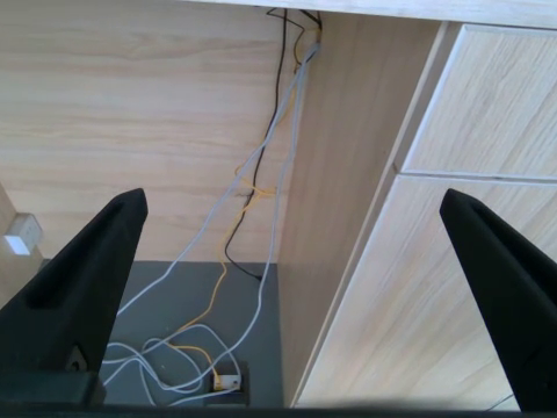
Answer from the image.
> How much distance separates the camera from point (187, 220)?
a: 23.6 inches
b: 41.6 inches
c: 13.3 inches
b
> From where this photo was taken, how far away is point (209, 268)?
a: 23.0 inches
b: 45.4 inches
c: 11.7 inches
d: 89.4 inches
b
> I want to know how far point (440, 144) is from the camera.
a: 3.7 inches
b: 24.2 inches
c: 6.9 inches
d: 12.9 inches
d
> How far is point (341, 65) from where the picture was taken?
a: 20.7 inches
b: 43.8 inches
a
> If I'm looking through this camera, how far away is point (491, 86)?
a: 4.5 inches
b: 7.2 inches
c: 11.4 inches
c
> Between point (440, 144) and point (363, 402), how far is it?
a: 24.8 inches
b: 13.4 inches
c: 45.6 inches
a
